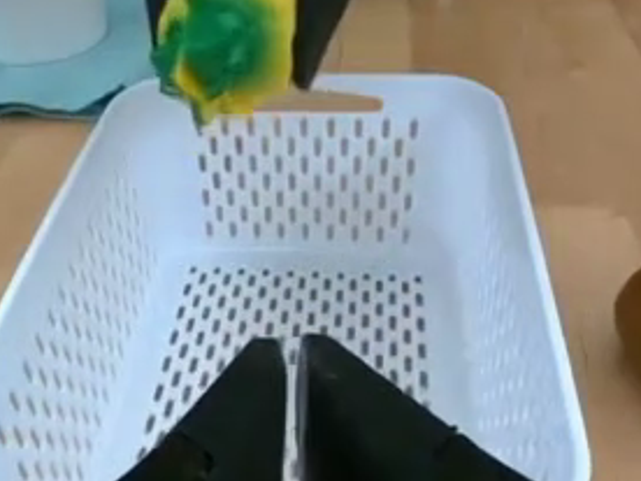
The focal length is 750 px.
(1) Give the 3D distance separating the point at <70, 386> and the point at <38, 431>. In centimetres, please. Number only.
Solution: 3
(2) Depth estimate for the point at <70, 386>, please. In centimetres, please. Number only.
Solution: 23
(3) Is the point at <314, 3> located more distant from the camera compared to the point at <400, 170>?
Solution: no
